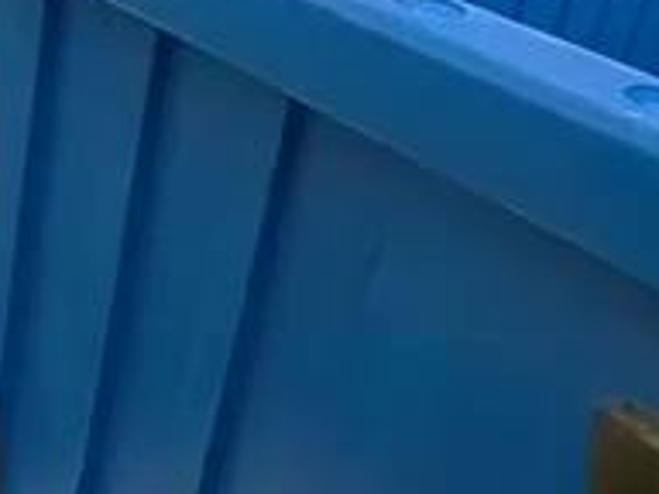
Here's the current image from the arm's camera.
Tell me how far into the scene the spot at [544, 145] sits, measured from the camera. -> about 0.120m
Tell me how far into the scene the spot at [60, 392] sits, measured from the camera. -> about 0.223m
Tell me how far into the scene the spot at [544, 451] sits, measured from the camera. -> about 0.144m
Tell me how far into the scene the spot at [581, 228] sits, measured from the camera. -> about 0.119m
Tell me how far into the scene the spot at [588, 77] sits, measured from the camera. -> about 0.125m
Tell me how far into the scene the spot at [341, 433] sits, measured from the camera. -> about 0.169m
